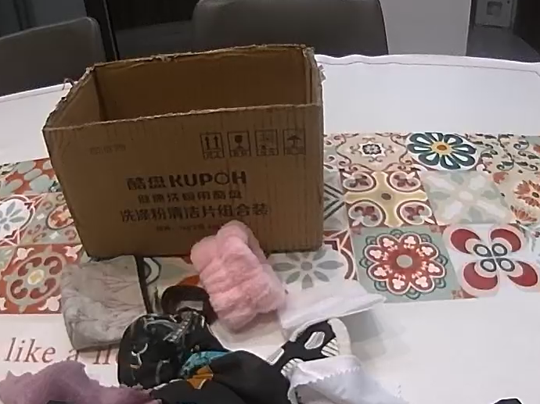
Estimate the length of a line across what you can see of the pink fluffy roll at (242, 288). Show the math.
Real size ≈ 8.1 cm
Edges: (210, 236), (260, 318)
Size in pixels = √((260 - 210)² + (318 - 236)²) = 96 px
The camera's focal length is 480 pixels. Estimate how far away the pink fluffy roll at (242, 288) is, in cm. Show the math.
Distance = focal length · real size / size in pixels = 480 · 8.1 / 96 = 40.5 cm
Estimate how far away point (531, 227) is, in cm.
47.1
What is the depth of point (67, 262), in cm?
47.0
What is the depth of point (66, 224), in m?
0.517
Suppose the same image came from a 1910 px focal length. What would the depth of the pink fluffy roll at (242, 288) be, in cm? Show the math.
Distance = focal length · real size / size in pixels = 1910 · 8.1 / 96 = 161.2 cm
